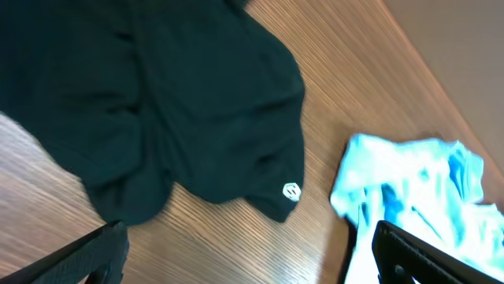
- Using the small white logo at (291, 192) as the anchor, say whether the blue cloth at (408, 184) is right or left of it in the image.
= right
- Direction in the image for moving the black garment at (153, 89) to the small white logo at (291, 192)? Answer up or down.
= down
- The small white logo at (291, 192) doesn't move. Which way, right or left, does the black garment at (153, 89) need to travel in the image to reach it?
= right
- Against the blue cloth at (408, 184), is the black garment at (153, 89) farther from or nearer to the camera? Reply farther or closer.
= closer
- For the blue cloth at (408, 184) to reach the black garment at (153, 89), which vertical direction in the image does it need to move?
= up
